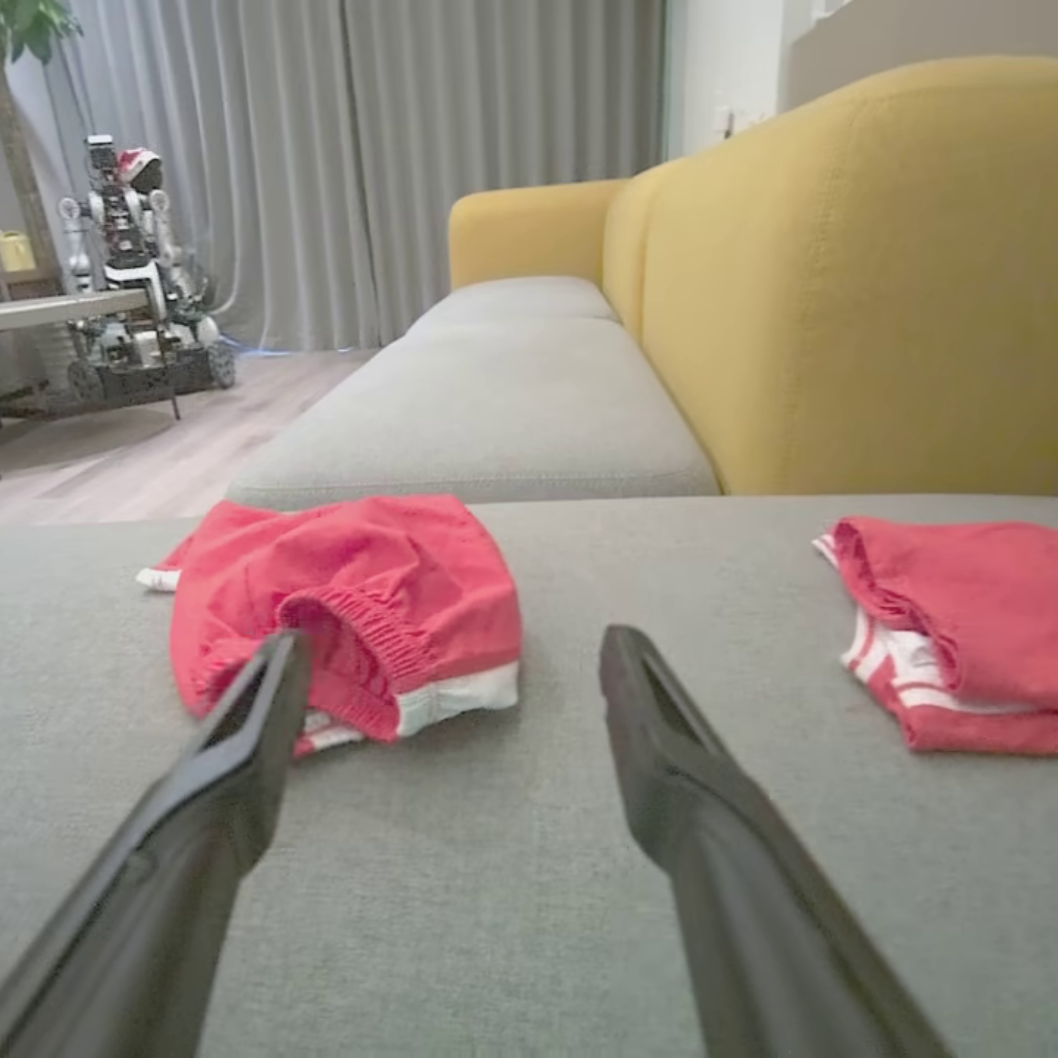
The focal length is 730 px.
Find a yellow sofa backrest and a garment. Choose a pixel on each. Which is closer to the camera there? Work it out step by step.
Yellow sofa backrest: pixel (888, 262), depth ≈ 60.2 cm
Garment: pixel (372, 570), depth ≈ 32.4 cm
Comparison: 32.4 < 60.2
Closer: garment
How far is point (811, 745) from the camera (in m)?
0.298
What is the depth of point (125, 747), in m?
0.337
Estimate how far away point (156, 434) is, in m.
2.588
